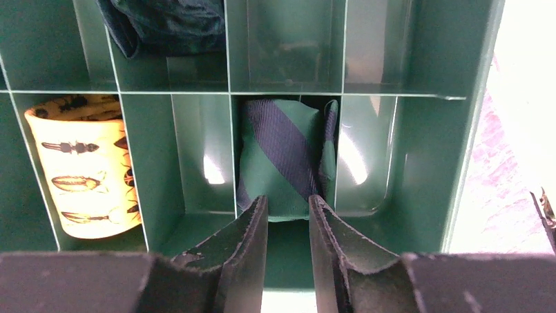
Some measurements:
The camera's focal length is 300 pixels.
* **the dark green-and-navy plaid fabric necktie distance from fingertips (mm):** 23
